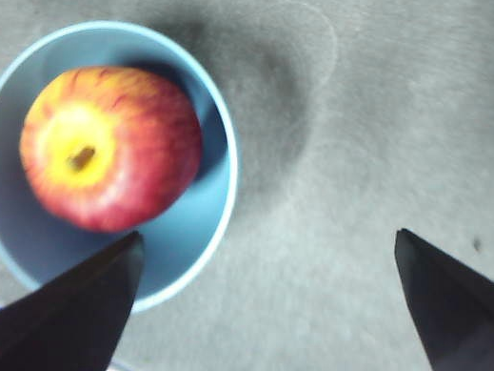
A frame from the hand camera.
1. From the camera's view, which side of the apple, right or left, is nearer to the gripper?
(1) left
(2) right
2
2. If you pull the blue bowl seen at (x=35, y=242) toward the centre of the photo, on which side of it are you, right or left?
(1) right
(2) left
1
